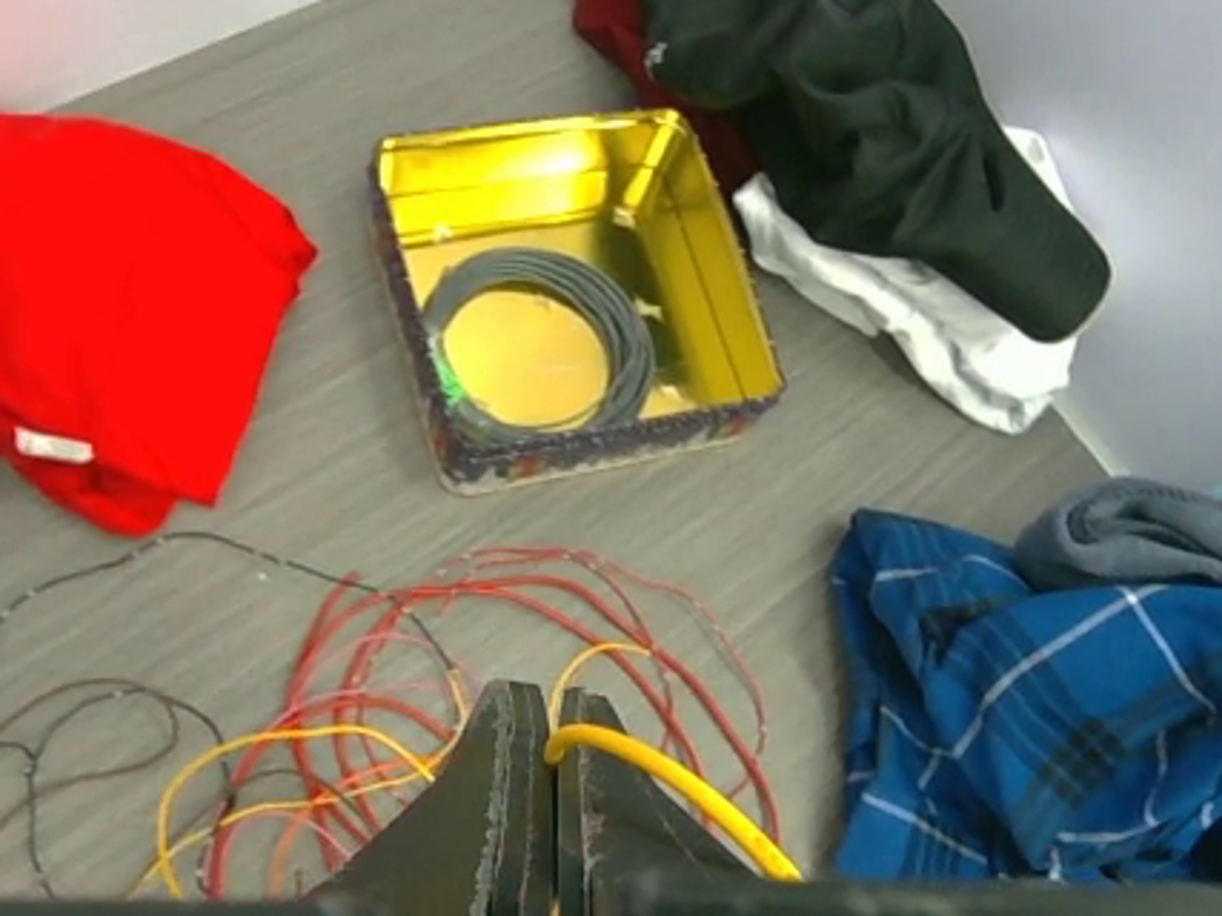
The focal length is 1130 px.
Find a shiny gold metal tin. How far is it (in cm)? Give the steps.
Location: (613, 193)
Endpoints: (537, 120), (613, 461)
Apparent size = sqrt((613 - 537)**2 + (461 - 120)**2) = 349 px
True size ~ 18.2 cm
Depth = focal length * true size / apparent size = 1130 * 18.2 / 349 = 58.9 cm
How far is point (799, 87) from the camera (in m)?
0.483
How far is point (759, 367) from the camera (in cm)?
55.4
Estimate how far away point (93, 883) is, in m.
0.456
